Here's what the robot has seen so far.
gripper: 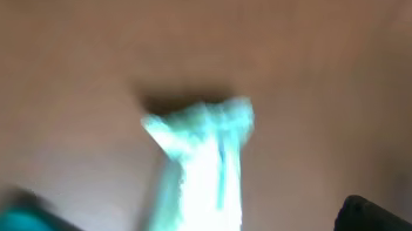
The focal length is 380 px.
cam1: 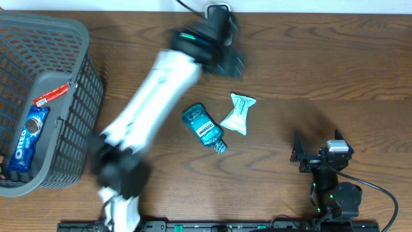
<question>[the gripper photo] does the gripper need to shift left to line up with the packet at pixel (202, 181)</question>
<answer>no</answer>
